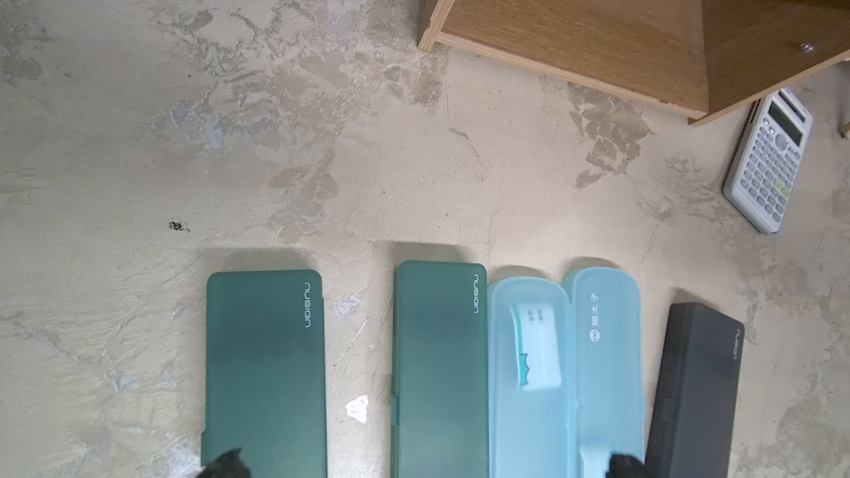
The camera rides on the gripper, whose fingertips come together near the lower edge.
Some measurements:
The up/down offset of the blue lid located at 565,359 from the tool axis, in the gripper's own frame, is 119 millimeters down.
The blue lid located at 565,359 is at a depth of 308 millimeters.
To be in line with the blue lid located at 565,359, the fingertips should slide 110 millimeters right.
